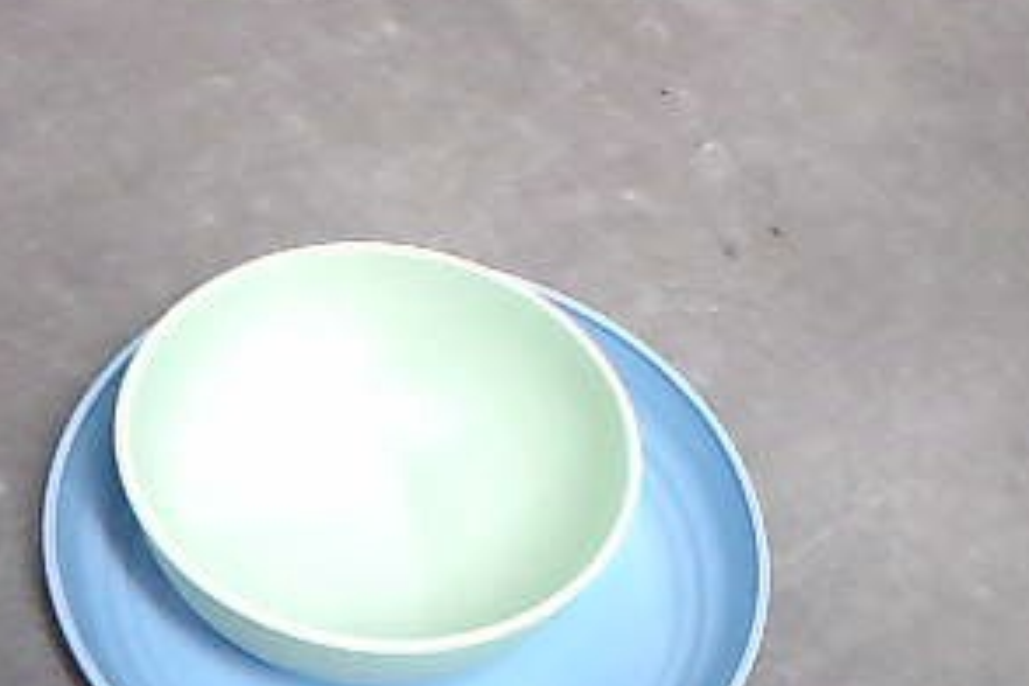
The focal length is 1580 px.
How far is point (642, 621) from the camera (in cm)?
46.1
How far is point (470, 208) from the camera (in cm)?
56.1
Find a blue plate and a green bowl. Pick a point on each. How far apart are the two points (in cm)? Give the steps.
Blue plate: at (635, 670), depth ~ 45.2 cm
Green bowl: at (379, 456), depth ~ 48.3 cm
Offset across the image ~ 9.8 cm
Depth offset = 48.3 - 45.2 = 3.1 cm
Straight-line distance = sqrt(offset across the image**2 + depth offset**2) = sqrt(9.8**2 + 3.1**2) = 10.3 cm
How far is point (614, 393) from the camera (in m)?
0.466
